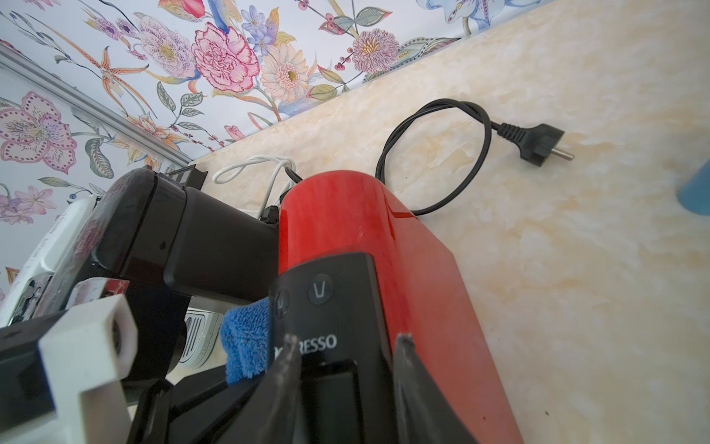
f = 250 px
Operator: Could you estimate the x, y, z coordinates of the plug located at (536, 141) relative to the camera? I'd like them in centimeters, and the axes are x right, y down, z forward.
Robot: (19.0, -6.7, 24.8)
